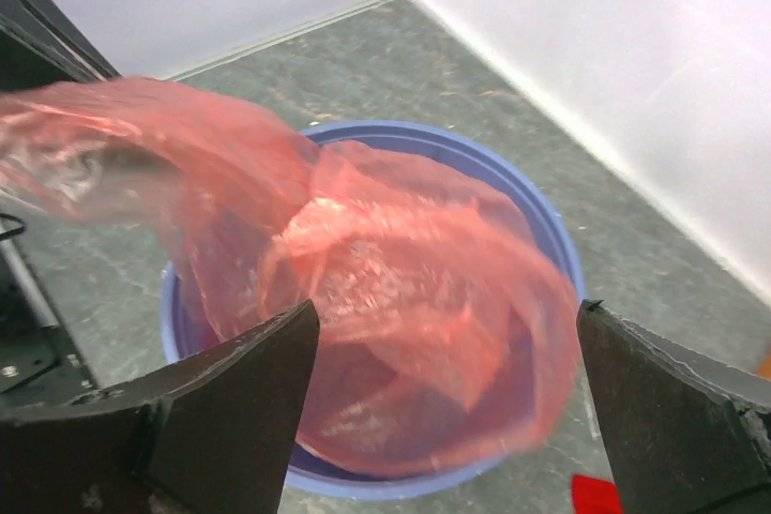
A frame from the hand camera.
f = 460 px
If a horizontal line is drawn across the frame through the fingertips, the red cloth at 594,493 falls below it.
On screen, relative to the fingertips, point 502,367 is lower.
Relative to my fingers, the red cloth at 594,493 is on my right.
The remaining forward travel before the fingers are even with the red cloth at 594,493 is 31 millimetres.
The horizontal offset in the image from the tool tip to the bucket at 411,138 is 28 millimetres left.
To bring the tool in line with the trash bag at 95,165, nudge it left.
